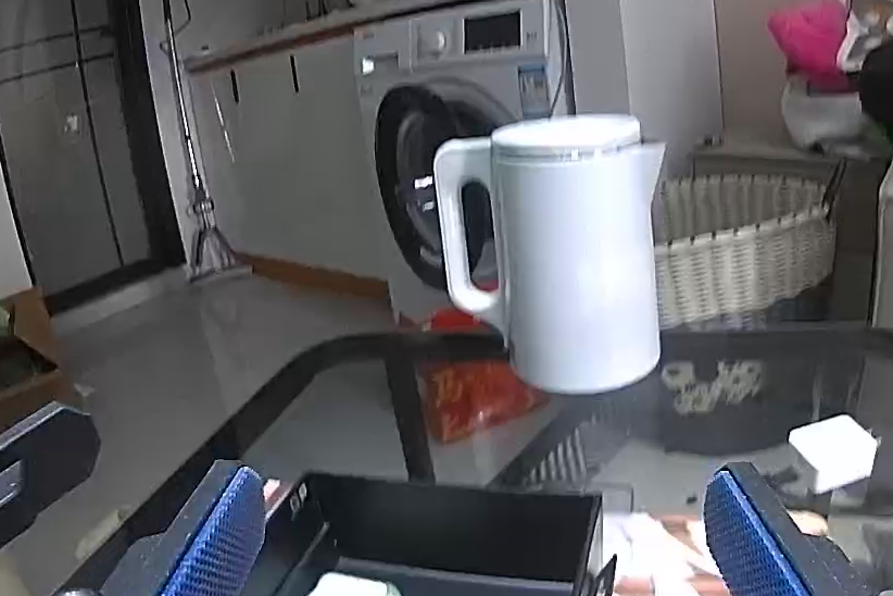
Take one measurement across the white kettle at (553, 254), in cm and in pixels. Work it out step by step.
Physical size ≈ 19.4 cm
Opposite edges: (444, 254), (653, 254)
Size in pixels = 653 - 444 = 209 px
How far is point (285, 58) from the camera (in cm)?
196.1
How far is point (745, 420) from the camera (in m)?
0.500
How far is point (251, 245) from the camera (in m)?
2.492
